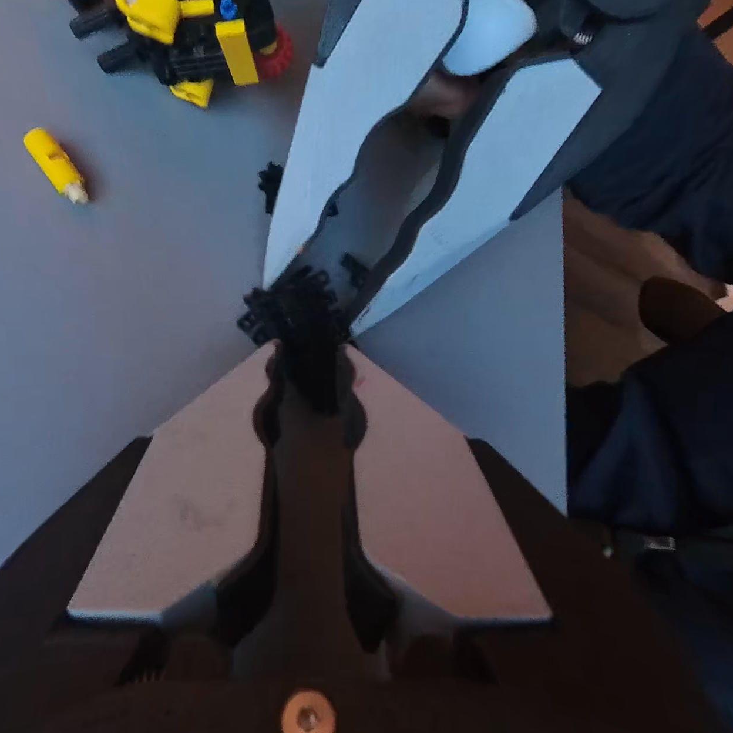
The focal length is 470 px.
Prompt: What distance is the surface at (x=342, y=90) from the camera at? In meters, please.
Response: The depth is 0.134 m.

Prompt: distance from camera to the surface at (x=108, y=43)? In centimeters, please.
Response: It's about 15.2 cm away.

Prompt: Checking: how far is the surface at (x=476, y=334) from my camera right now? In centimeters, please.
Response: Roughly 22.3 cm.

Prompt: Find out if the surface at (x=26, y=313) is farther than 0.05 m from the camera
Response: yes

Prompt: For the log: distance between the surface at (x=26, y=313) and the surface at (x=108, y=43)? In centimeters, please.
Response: Best guess: 9.9 cm.

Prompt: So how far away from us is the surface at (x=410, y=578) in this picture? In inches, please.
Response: 2.7 in from the camera.

